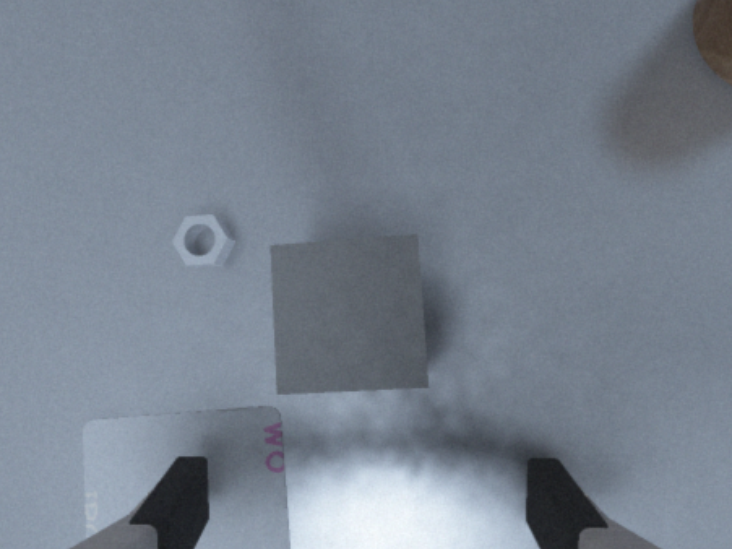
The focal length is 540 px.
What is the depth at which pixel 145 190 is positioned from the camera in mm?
149

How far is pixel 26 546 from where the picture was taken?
144 mm

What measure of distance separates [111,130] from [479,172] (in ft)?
0.339

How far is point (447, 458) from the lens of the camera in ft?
0.444

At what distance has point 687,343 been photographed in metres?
0.132

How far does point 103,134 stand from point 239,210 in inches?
1.83

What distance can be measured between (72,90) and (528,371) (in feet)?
0.485

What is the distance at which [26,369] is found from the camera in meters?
0.148

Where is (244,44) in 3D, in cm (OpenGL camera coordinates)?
(-3.4, 6.4, -14.9)

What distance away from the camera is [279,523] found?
137 mm

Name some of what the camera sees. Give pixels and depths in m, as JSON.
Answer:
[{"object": "block", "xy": [348, 315], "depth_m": 0.110}, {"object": "nut", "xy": [193, 231], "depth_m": 0.143}]

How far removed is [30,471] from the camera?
0.145 meters

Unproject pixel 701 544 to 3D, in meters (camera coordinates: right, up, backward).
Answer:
(0.078, -0.063, -0.128)

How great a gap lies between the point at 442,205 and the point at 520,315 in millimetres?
34

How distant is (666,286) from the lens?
13.3cm
